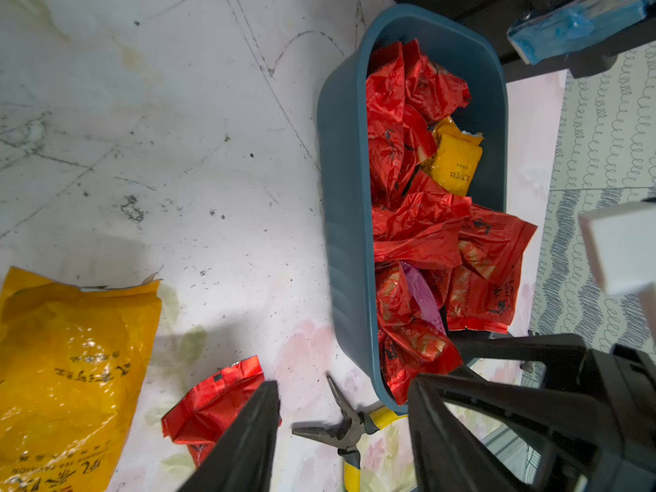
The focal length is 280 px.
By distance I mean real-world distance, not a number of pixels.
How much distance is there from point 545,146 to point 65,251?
22.98 inches

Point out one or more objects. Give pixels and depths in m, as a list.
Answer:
- storage box [343,214]: 0.176 m

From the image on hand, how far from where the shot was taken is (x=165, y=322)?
0.544 feet

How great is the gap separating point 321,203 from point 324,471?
218 millimetres

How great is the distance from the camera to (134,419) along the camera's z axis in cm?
16.4

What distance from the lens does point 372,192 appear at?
177 mm

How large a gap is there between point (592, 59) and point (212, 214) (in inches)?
12.28

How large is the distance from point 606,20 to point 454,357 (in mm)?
238

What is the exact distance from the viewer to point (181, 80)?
0.155 meters

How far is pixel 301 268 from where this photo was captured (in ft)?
0.688

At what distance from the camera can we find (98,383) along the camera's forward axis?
0.122m

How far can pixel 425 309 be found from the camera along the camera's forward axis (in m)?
0.213

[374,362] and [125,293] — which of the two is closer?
[125,293]

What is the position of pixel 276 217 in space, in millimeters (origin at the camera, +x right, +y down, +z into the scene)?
(-35, -19, 194)

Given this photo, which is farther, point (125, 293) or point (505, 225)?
point (505, 225)

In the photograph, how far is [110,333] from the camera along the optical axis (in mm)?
123

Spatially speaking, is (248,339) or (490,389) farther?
(248,339)

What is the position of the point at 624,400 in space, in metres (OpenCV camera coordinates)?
(0.128, 0.062, 0.113)
